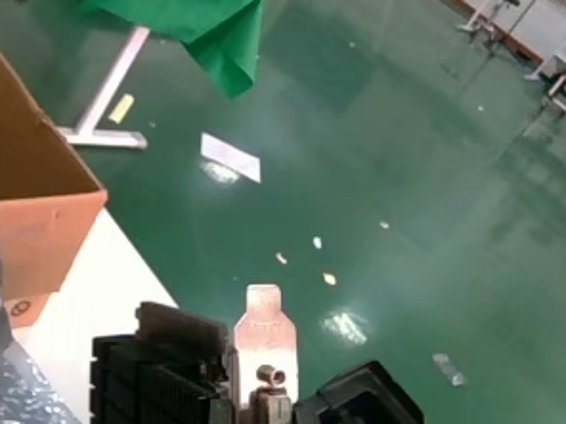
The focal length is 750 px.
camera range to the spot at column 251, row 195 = 2.7 m
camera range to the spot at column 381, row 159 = 3.6 m
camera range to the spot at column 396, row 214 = 3.2 m
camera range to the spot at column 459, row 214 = 3.6 m
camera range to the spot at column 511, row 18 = 6.7 m
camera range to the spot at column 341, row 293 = 2.5 m
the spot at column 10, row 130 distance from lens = 0.7 m
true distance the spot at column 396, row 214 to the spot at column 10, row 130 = 2.6 m
